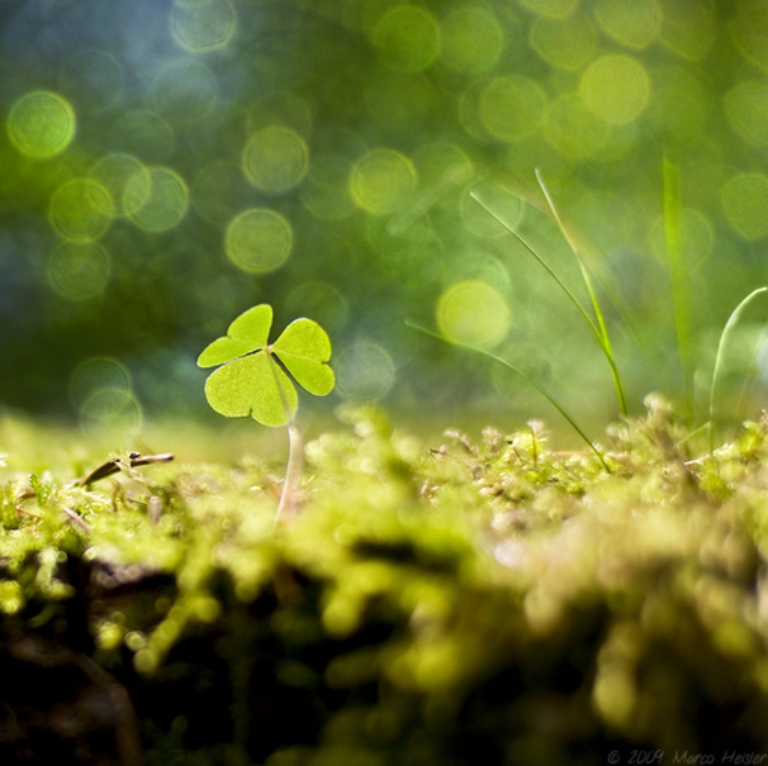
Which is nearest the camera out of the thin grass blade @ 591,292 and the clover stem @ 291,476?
That would be the clover stem.

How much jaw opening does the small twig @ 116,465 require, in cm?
About 0.2 centimetres across.

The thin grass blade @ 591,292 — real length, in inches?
Estimated 2.1 inches.

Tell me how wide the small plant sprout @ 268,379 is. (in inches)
Approximately 1.1 inches.

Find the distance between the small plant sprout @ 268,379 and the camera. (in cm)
The camera is 17.8 centimetres from the small plant sprout @ 268,379.

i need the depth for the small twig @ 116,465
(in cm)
Close to 16.2 centimetres.

